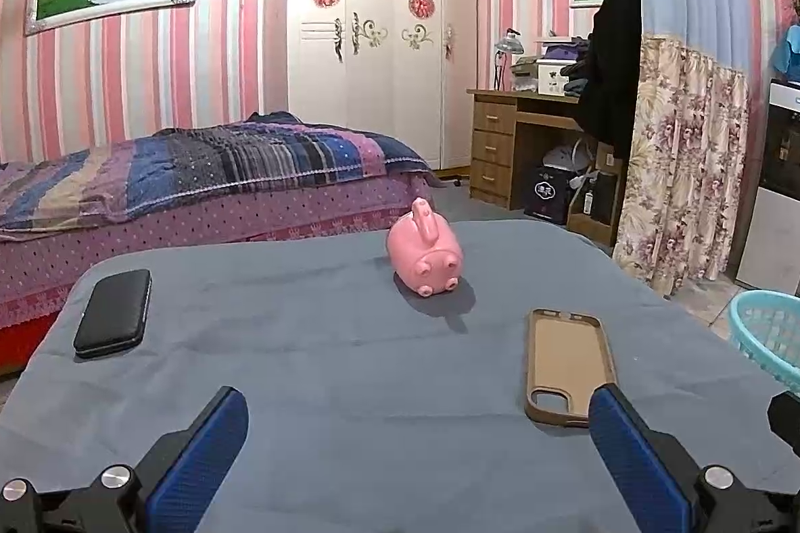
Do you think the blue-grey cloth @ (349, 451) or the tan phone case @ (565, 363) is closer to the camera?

the blue-grey cloth

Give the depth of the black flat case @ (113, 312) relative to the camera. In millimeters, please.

360 mm

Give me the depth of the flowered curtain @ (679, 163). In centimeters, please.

115.0 cm

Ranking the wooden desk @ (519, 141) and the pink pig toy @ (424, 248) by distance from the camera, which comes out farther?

the wooden desk

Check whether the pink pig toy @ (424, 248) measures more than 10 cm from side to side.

nope

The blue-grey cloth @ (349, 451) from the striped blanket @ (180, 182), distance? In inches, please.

43.2 in

